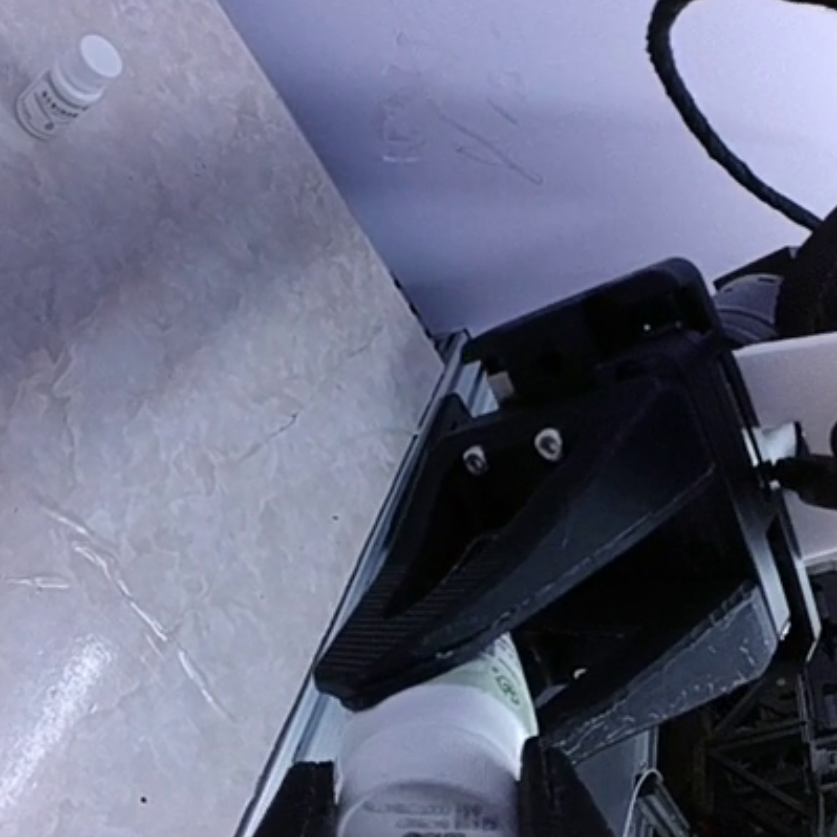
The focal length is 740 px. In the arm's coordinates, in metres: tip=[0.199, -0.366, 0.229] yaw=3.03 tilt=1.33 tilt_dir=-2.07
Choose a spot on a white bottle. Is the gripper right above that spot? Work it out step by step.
White bottle: at (428, 829)
Where the gripper would land: (425, 785)
Offset right in the picture ≈ -0.013 m
Offset up in the picture ≈ -0.009 m
Picture right, in the arm's axes = (cos(yaw), sin(yaw)) = (cos(3.03), sin(3.03)) = (-0.994, 0.111)
Picture up, in the arm's axes = (-sin(yaw), cos(yaw)) = (-0.111, -0.994)
Move = offset right · picture right + offset up · picture up = -0.013 · (-0.994, 0.111) + (-0.009) · (-0.111, -0.994) = (0.014, 0.008) m
Goal = tip + move = (0.199, -0.366) + (0.014, 0.008) = (0.213, -0.358) m
Length of the move = √(0.014² + 0.008²) = 0.016 m
Lined up (within 0.02 m)? 0.016 < 0.02, so yes
